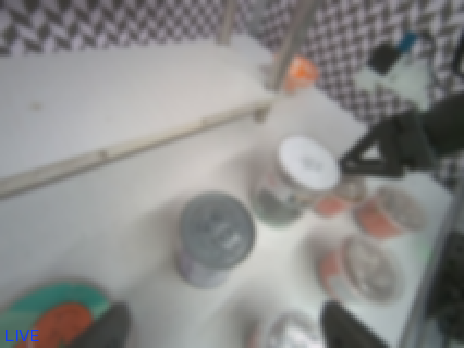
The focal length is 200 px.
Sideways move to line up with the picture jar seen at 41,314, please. Left: 110 mm
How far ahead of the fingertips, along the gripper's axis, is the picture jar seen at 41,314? About 19 mm
